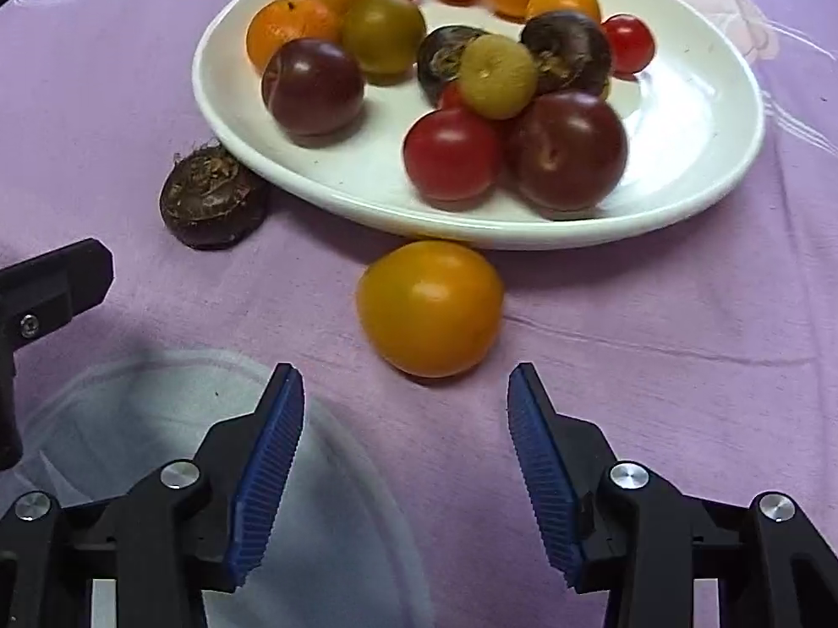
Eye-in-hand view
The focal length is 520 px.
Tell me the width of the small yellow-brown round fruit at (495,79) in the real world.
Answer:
2.4 centimetres
